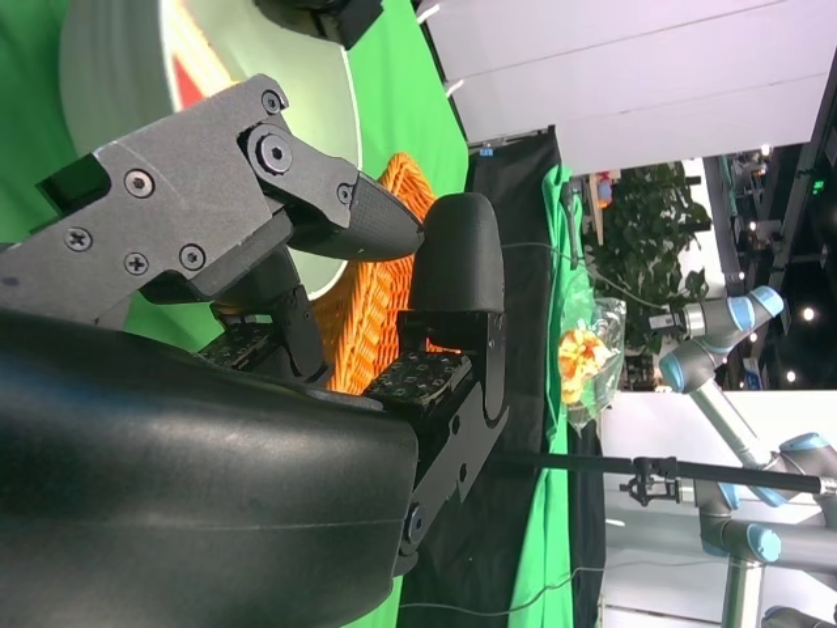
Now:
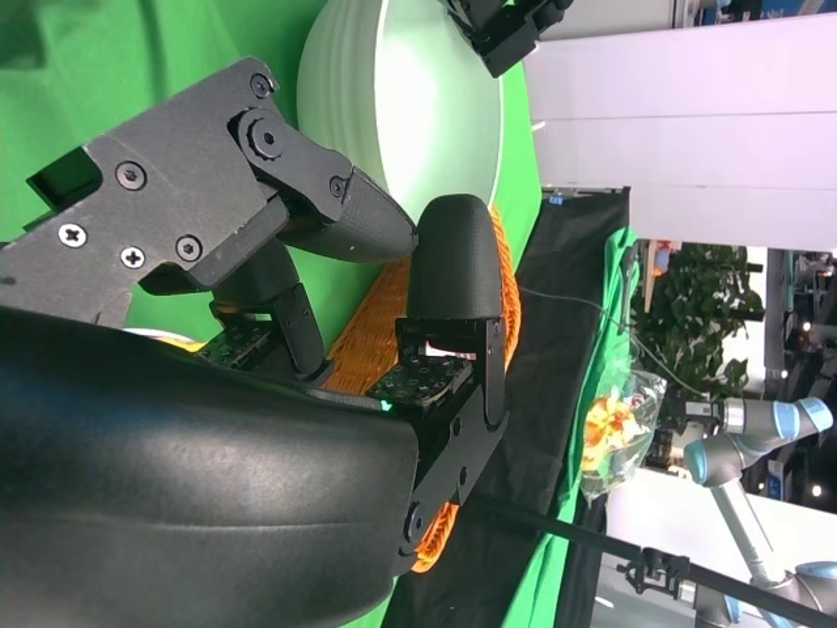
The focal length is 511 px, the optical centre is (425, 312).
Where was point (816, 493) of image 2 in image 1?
[791, 379]
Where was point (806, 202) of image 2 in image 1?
[725, 106]
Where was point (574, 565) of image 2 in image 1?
[578, 493]
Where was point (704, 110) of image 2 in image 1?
[612, 36]
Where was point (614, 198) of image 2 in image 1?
[541, 139]
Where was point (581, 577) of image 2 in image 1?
[587, 504]
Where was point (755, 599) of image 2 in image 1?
[745, 479]
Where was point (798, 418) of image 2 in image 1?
[752, 308]
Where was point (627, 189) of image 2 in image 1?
[551, 127]
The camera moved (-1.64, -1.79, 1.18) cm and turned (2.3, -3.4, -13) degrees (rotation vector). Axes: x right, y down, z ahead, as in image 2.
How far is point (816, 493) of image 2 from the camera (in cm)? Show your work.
Same point in image 1: (791, 379)
Lens distortion: small
With the camera's turn undone = (791, 379) rotated by (-2.3, 3.4, 13) degrees = (814, 492)
Shift in x = 814 − 816 = -2 px, too small to triangulate
Depth ≈ 522.0 cm
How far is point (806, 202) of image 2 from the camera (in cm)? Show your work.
Same point in image 1: (725, 106)
Lens distortion: small
With the camera's turn undone = (725, 106) rotated by (-2.3, 3.4, 13) degrees = (801, 199)
Shift in x = 801 − 806 = -5 px, too small to triangulate
Depth ≈ 232.8 cm
